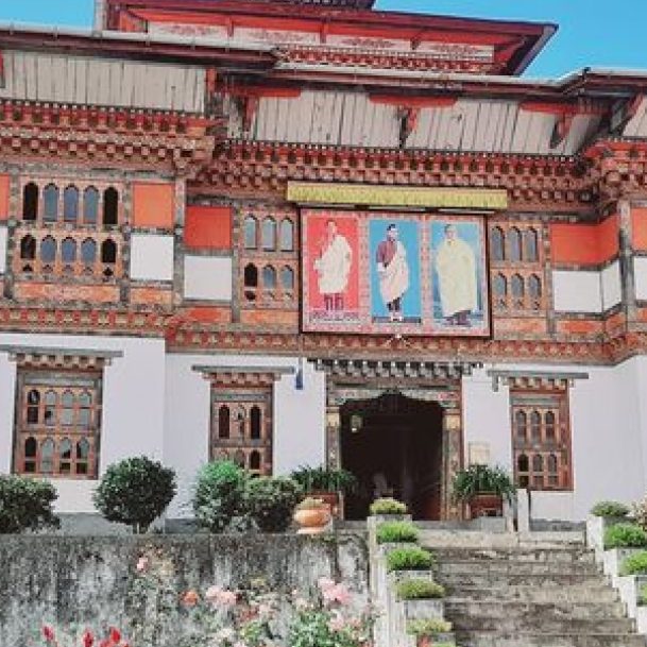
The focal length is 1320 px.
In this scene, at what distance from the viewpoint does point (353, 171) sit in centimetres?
2442

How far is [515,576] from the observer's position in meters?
17.4

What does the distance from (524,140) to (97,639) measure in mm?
13130

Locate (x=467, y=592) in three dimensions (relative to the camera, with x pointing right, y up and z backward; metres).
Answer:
(1.85, -3.43, -16.85)

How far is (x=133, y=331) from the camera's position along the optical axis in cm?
2223

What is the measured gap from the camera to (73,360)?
72.2 feet

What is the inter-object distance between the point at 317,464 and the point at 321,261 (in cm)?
372

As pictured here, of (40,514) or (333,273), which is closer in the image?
(40,514)

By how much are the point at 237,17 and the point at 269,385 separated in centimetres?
995

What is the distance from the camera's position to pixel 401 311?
79.0 ft

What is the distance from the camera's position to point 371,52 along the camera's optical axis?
28.8m

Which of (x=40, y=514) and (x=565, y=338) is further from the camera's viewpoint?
(x=565, y=338)

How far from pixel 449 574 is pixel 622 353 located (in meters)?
8.15

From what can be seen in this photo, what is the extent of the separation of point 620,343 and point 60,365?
9975mm

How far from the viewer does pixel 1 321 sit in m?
21.9

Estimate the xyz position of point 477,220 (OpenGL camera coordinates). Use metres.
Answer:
(2.89, 1.93, -24.74)

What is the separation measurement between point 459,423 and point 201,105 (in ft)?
24.0

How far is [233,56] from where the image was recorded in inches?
895

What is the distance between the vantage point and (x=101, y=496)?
19.8 metres

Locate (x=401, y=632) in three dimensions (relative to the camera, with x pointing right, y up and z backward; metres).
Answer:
(0.90, -3.60, -15.37)

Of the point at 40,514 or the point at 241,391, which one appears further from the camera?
the point at 241,391
